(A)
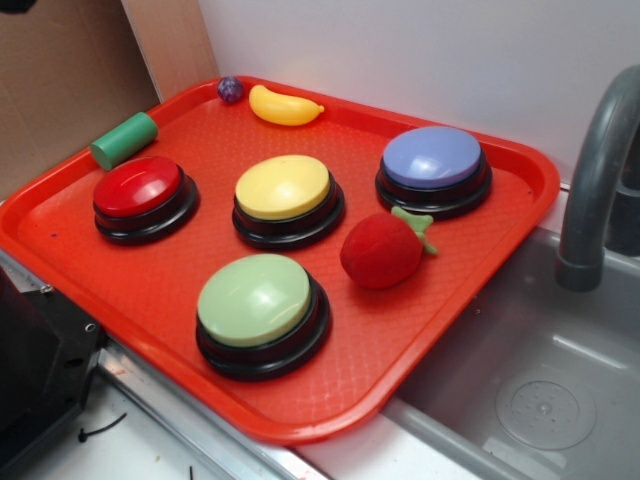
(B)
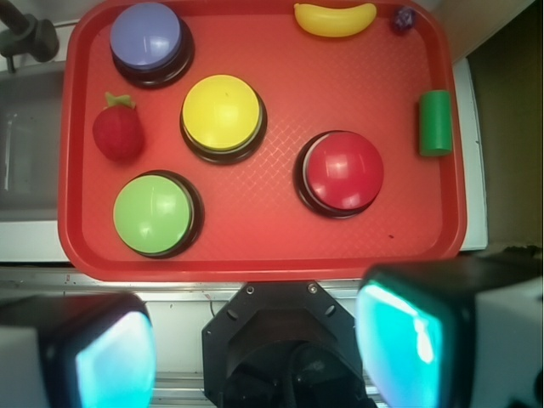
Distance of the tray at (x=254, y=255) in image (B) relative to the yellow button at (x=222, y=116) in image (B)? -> 136 millimetres
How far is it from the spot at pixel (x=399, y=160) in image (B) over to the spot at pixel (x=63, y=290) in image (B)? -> 376 millimetres
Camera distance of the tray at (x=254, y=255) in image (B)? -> 280 millimetres
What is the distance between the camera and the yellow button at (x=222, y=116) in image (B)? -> 248 millimetres
